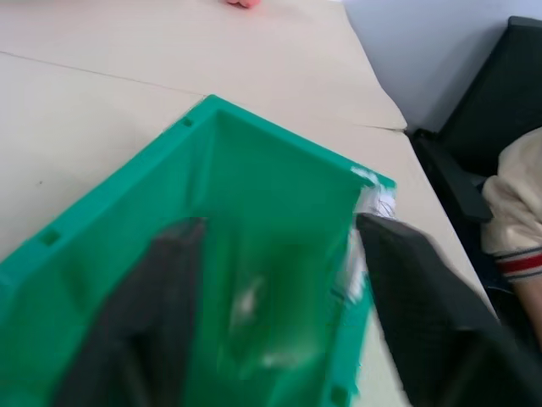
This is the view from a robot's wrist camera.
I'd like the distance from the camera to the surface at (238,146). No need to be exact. Roughly 20cm from the viewpoint.
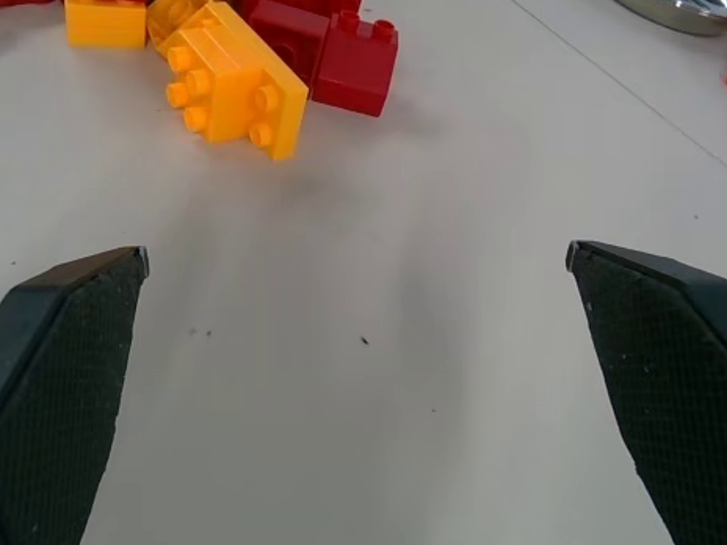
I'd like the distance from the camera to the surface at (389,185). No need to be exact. Roughly 23cm from the viewpoint.
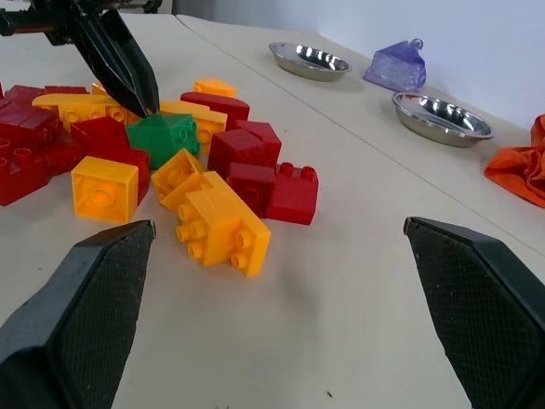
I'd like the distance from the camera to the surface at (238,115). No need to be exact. Roughly 33cm from the viewpoint.
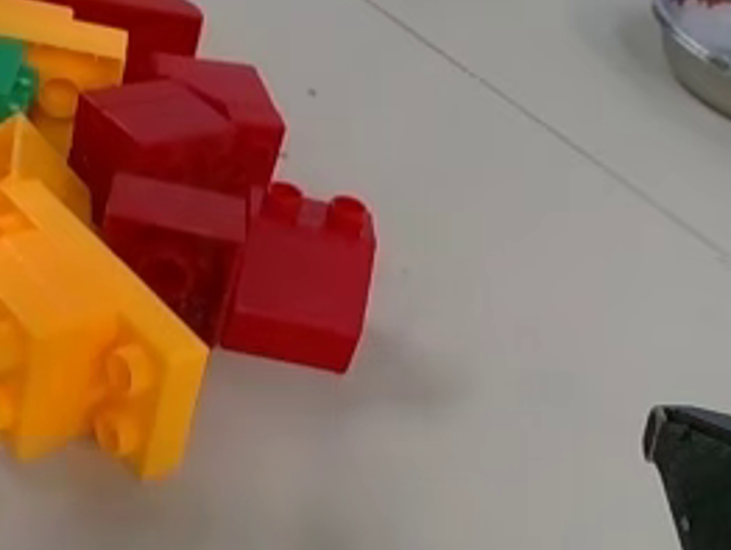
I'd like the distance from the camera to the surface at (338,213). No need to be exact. Roughly 26cm from the viewpoint.
